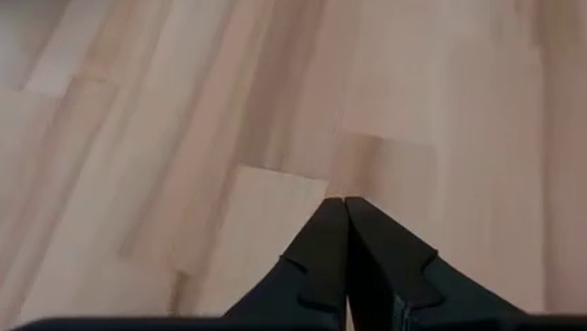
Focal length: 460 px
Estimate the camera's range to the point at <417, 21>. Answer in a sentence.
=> The point at <417, 21> sits about 0.235 m away.
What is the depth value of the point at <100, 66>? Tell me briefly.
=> Roughly 0.232 m from the viewpoint.
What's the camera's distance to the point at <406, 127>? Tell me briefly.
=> About 0.212 m from the camera.
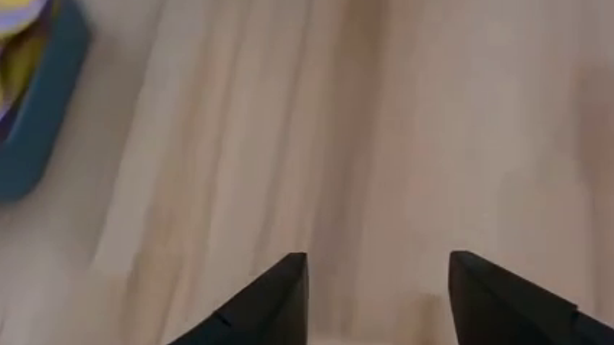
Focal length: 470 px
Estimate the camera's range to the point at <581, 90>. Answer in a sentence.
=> The point at <581, 90> sits about 0.256 m away.
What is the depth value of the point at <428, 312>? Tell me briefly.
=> Roughly 0.221 m from the viewpoint.
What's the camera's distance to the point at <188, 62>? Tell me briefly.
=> About 0.292 m from the camera.
